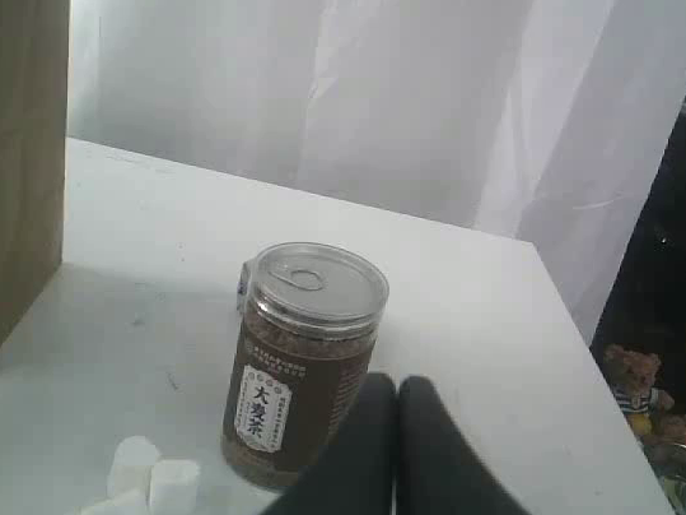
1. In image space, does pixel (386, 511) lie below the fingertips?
yes
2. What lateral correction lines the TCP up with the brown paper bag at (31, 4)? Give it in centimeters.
20.3 to the left
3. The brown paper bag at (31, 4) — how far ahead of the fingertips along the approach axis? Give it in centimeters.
28.5
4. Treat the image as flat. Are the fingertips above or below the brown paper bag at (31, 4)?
below
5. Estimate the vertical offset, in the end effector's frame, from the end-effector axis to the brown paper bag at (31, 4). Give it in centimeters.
8.0 up
